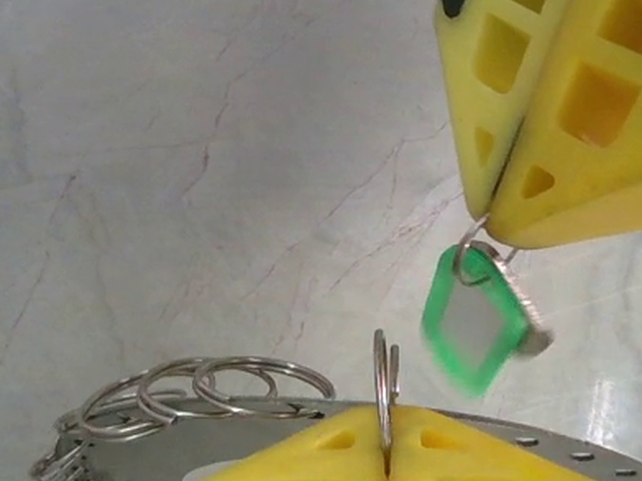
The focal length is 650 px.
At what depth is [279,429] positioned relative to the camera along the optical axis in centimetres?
12.0

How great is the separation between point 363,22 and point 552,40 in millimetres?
264

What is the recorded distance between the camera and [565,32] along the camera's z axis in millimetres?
85

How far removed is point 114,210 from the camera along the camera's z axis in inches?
10.57

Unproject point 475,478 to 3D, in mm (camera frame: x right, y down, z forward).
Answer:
(17, 26, 71)

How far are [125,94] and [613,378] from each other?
0.796 feet

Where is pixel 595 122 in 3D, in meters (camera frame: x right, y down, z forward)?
(0.040, -0.017, 0.089)

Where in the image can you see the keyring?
(394, 371)

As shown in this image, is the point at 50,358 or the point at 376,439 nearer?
the point at 376,439

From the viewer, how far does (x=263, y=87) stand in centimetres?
30.8

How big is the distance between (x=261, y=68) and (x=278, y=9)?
0.044m

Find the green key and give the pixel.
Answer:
[478, 334]

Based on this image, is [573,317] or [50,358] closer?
[50,358]

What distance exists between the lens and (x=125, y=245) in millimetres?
261

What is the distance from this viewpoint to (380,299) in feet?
0.843

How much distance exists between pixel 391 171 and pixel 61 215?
0.138m

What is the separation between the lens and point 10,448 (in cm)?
22.2

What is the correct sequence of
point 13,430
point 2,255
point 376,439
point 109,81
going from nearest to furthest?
point 376,439
point 13,430
point 2,255
point 109,81

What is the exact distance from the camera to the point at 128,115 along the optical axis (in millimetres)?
293
